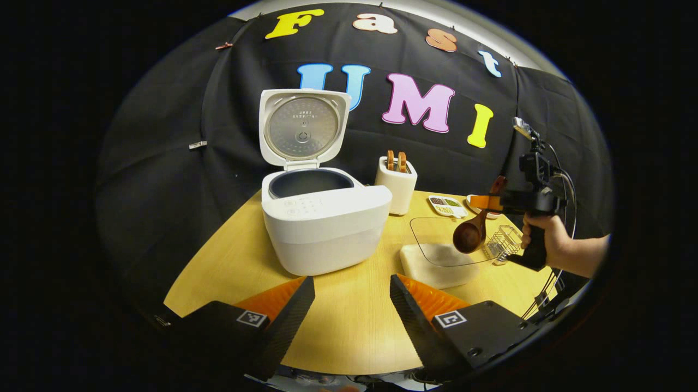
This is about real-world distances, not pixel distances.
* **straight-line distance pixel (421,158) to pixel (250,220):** 31 inches
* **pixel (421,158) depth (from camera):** 31 inches
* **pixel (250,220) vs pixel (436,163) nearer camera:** Pixel (250,220)
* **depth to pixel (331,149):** 20 inches
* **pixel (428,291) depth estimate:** 4 inches
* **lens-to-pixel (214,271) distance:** 11 inches
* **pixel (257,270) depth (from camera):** 12 inches
